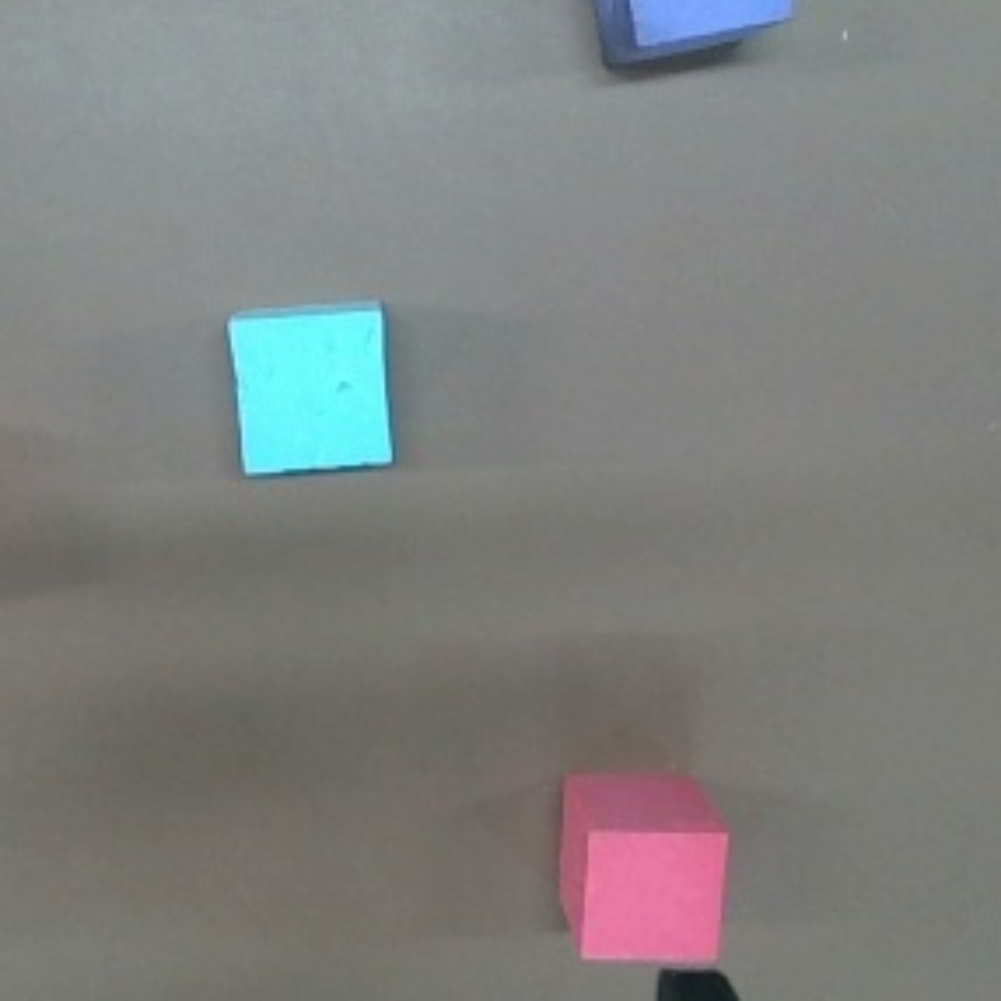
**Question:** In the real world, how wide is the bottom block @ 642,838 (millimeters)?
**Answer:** 67

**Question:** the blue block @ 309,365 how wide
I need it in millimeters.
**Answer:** 56

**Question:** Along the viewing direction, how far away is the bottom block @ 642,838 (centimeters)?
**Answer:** 55.7

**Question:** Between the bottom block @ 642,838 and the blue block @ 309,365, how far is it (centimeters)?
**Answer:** 23.7

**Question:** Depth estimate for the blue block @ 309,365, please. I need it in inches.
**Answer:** 20.3

